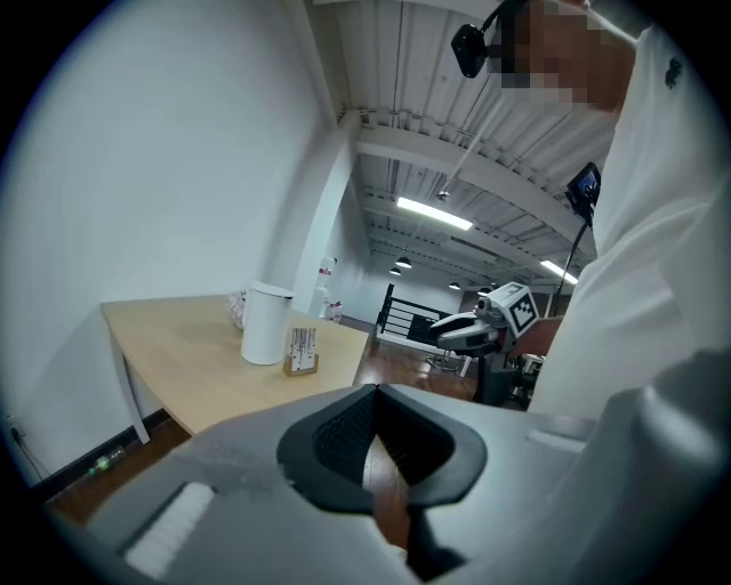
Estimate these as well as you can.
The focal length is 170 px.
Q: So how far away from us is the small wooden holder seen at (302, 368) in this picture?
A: 0.469 m
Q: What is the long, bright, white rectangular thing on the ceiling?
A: A ceiling light
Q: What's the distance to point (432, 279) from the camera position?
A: 4.412 m
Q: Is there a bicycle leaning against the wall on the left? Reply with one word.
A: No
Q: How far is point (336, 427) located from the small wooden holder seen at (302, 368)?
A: 0.470 m
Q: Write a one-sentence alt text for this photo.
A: A fisheye view past a gripper shows a wooden table with a white cylindrical container on it, beside a person in a white top.
